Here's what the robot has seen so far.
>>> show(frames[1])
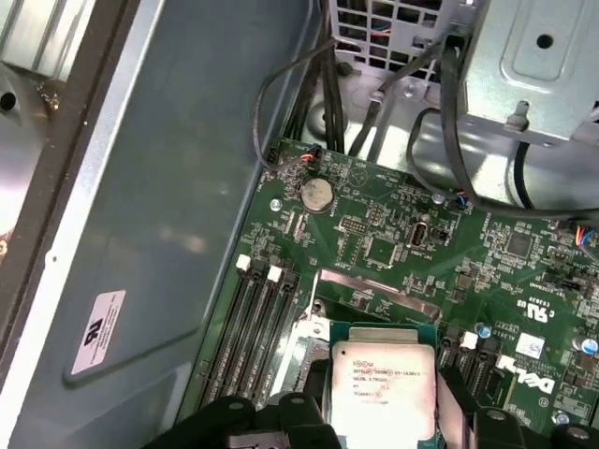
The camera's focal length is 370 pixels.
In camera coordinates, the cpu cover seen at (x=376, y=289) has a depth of 22 cm.
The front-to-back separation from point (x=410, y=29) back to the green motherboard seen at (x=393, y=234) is 3 cm.
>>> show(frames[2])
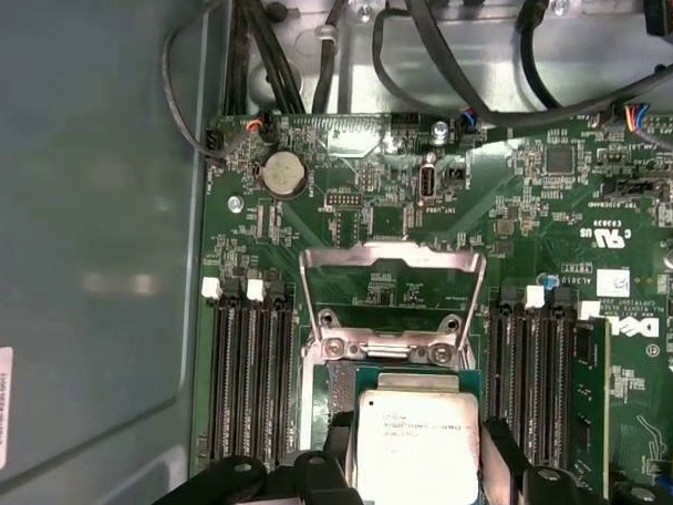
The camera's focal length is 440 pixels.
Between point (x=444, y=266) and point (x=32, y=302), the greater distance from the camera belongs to point (x=444, y=266).
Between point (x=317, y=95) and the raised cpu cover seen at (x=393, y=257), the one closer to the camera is the raised cpu cover seen at (x=393, y=257).
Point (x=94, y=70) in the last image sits 13 cm from the camera.
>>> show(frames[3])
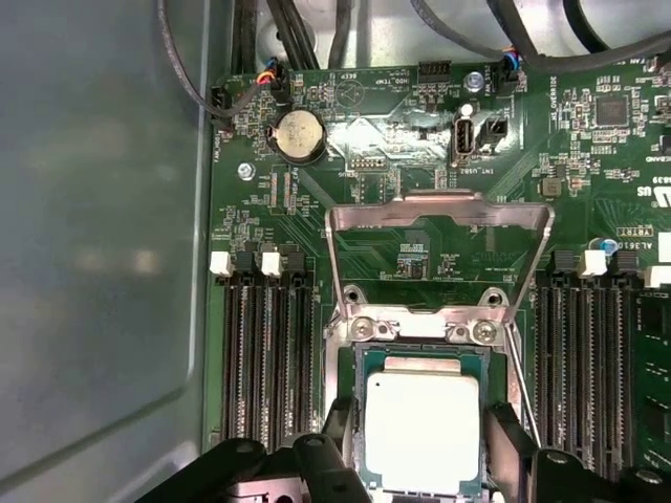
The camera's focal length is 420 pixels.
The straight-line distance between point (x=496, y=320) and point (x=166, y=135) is 14 cm.
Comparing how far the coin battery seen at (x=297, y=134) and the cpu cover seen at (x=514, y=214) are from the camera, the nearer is the cpu cover.
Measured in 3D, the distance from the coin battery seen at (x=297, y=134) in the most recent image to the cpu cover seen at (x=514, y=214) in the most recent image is 10 cm.
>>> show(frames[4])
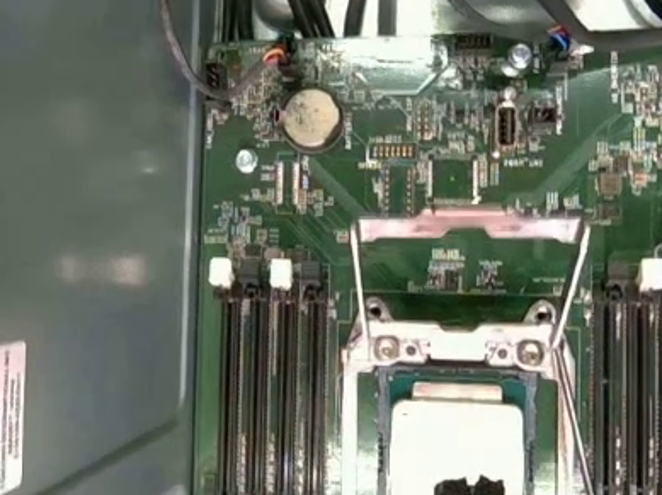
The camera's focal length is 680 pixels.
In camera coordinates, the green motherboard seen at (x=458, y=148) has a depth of 23 cm.
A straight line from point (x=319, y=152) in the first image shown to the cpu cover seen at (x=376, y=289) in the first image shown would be 9 cm long.
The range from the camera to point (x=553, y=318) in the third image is 16 cm.
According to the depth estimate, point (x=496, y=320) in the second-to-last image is 16 cm from the camera.
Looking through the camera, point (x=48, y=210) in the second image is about 12 cm away.
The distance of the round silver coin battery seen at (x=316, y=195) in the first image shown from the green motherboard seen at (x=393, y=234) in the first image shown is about 5 cm.
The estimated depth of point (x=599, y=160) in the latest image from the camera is 22 cm.
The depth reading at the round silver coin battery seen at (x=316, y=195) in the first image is 23 cm.
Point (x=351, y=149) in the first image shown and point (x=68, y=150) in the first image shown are 18 cm apart.
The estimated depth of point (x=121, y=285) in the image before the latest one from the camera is 12 cm.
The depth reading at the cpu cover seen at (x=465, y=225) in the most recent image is 17 cm.
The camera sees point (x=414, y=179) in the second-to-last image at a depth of 17 cm.
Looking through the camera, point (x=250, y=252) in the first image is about 24 cm away.
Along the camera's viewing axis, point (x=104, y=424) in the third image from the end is 14 cm out.
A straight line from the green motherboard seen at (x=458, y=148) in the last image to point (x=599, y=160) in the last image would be 5 cm long.
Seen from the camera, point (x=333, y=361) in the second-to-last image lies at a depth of 17 cm.
